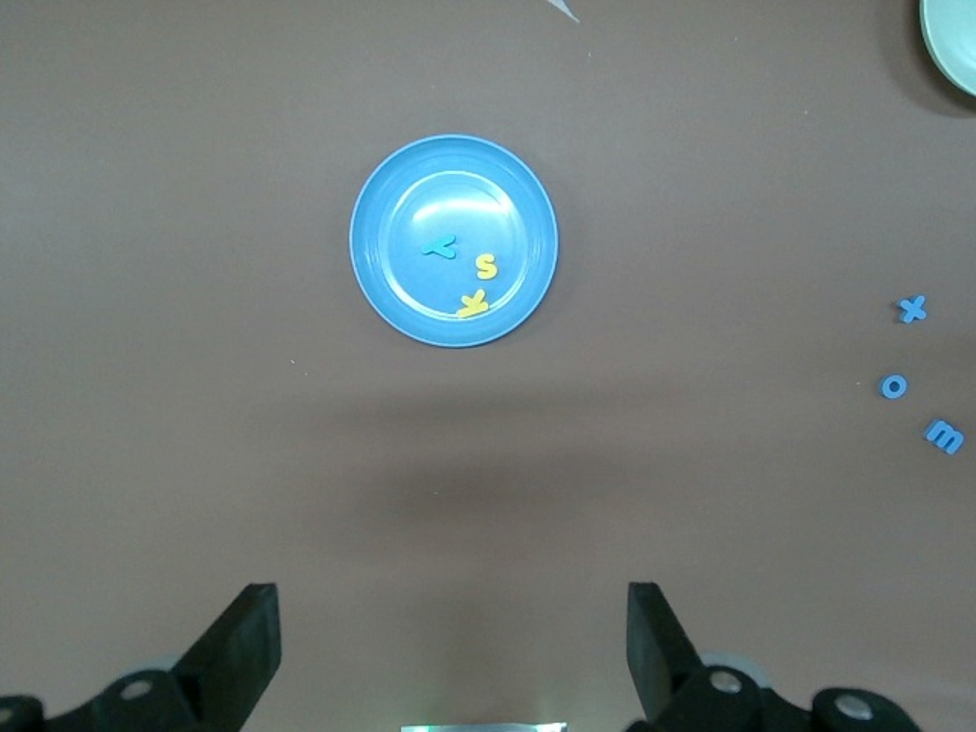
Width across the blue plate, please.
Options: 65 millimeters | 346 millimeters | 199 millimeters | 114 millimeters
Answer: 199 millimeters
